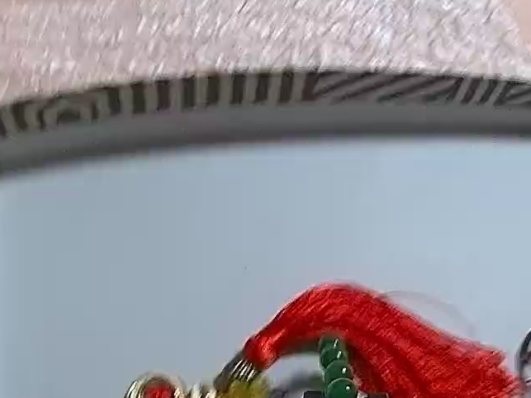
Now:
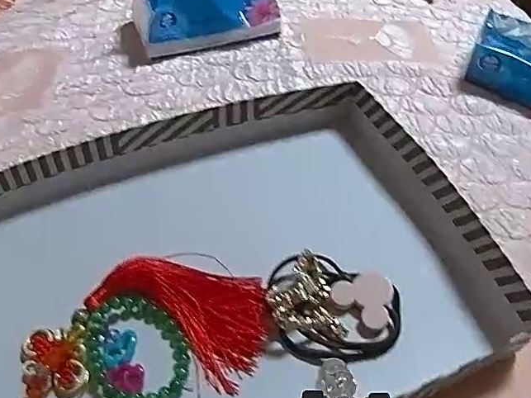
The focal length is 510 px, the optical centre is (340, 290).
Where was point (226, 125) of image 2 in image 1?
[459, 103]
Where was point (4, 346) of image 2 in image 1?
[88, 388]
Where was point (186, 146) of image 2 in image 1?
[393, 115]
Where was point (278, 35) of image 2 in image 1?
out of view
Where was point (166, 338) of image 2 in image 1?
out of view
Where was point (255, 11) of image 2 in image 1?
out of view
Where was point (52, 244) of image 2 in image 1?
[182, 221]
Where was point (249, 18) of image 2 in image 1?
out of view
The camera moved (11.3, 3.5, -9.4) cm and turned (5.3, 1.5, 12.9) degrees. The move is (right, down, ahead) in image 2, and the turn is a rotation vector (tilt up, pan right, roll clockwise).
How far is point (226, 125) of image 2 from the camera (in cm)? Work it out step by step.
In image 1: (459, 103)
Lens distortion: too large to triangulate
Estimated depth ≈ 33.8 cm
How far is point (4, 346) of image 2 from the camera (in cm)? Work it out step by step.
In image 1: (88, 388)
Lens distortion: too large to triangulate
Estimated depth ≈ 24.5 cm
